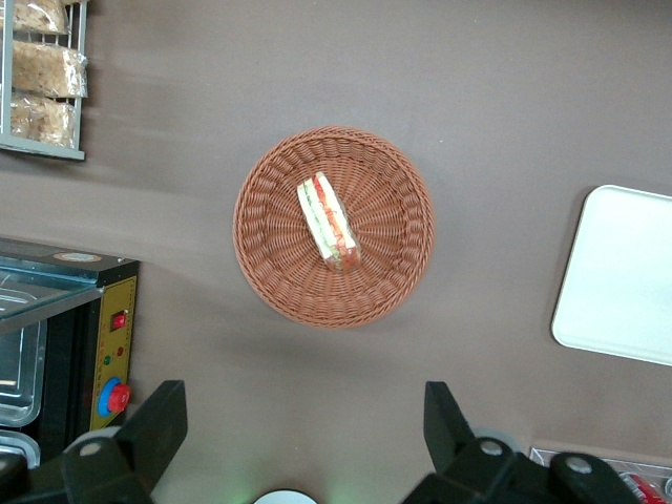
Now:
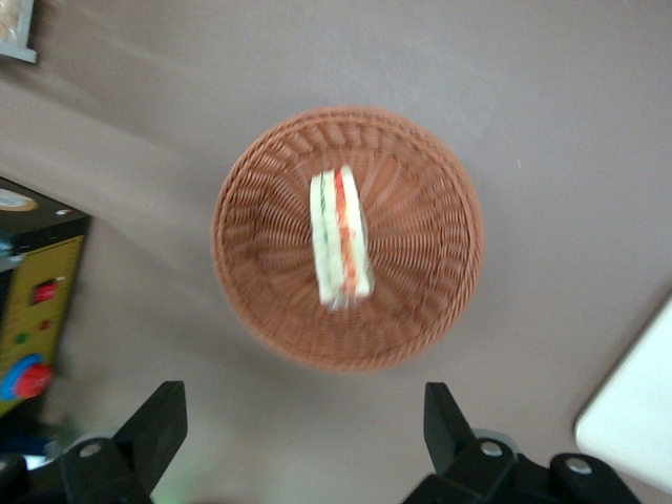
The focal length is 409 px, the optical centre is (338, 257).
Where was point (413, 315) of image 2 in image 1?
[397, 270]
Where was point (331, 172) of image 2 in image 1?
[309, 179]
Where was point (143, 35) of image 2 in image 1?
[157, 121]
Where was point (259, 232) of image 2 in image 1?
[268, 238]
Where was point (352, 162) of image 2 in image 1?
[322, 169]
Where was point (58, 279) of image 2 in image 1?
[125, 312]
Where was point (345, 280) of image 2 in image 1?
[337, 241]
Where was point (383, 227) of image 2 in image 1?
[357, 210]
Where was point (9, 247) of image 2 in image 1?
[94, 281]
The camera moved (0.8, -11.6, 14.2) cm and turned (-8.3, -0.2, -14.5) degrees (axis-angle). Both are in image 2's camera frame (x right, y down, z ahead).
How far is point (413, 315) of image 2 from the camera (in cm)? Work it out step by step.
In image 1: (397, 270)
Lens distortion: small
With the camera's turn undone = (397, 270) rotated by (8.3, 0.2, 14.5) degrees = (401, 226)
Shift in y = 226 - 315 = -89 px
Pixels from centre = 226 - 257 = -31 px
Depth = (focal length * move down - pixels from centre * move ahead) / shift = (409 * (-11.6) - (-31) * 14.2) / (-89) = (-4744.4 - (-440.2)) / (-89) = -4304.2 / (-89) = 48.4 cm
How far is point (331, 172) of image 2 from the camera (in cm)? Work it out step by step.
In image 1: (309, 179)
Lens distortion: small
With the camera's turn undone = (309, 179) rotated by (8.3, 0.2, 14.5) degrees = (338, 111)
Shift in y = 111 - 172 = -61 px
Pixels from centre = 111 - 257 = -146 px
Depth = (focal length * move down - pixels from centre * move ahead) / shift = (409 * (-11.6) - (-146) * 14.2) / (-61) = (-4744.4 - (-2073.2)) / (-61) = -2671.2 / (-61) = 43.8 cm
